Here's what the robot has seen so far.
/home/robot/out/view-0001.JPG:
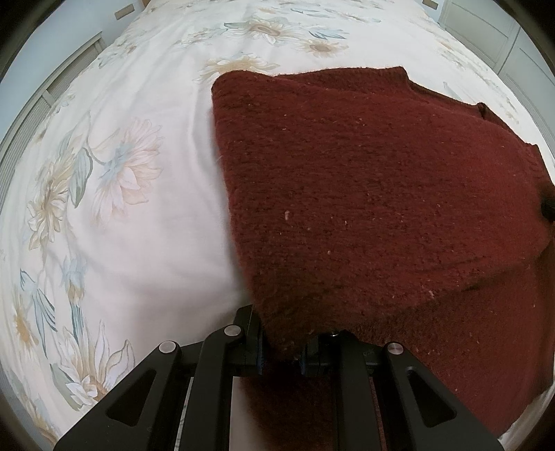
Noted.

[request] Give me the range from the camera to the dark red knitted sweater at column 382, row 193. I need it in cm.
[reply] 9.6 cm
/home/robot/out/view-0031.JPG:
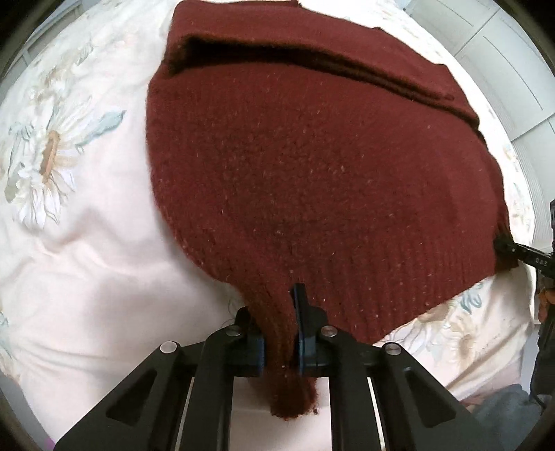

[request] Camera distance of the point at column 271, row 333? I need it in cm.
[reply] 8.3 cm
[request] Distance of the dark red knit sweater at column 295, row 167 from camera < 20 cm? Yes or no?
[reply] Yes
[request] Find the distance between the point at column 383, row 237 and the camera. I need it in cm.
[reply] 13.8 cm
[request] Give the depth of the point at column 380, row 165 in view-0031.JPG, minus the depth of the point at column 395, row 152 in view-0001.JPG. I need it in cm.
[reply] 4.7 cm
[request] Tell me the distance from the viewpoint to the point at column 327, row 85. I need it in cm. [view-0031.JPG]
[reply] 16.7 cm
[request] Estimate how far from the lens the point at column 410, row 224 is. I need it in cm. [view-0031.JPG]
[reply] 14.5 cm
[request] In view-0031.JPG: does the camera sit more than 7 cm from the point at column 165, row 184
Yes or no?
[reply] Yes
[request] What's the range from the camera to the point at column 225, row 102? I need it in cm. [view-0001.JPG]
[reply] 10.6 cm
